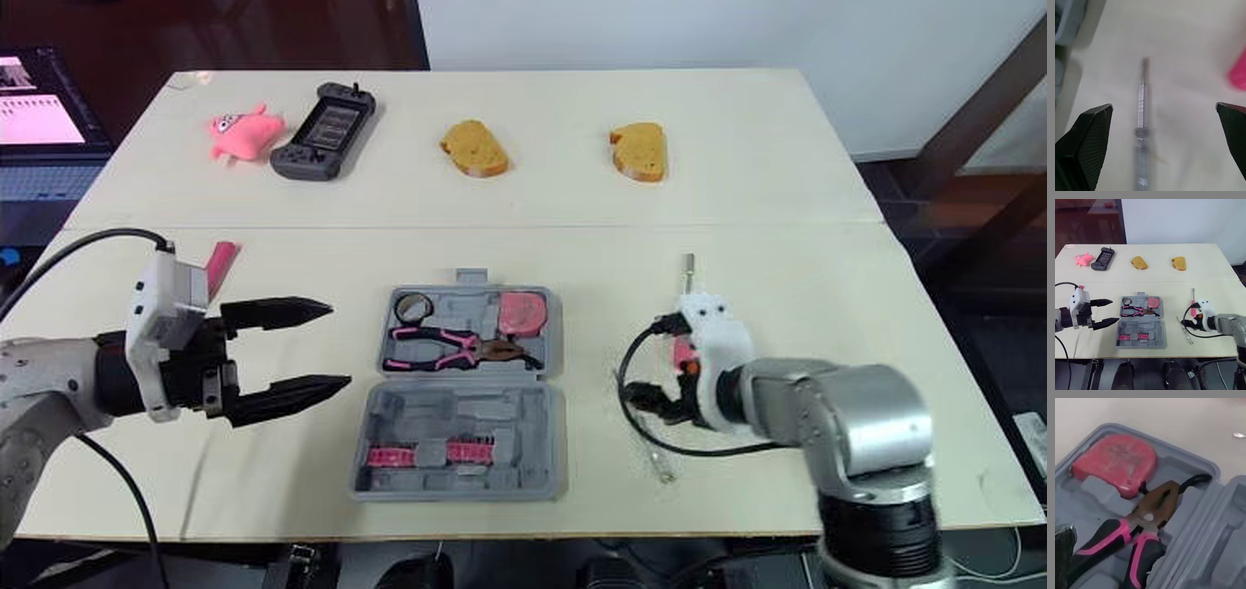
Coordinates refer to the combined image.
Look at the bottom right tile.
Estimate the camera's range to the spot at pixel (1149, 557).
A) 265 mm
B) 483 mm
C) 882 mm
A)

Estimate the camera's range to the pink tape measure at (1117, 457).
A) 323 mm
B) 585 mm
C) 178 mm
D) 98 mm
A)

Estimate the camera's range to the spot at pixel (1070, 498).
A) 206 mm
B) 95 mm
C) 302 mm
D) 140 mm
C)

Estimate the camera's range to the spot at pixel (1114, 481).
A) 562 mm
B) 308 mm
B)

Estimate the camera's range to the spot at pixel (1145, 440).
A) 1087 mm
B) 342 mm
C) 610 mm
B)

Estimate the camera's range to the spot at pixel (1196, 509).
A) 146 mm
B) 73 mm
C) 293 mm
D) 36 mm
C)

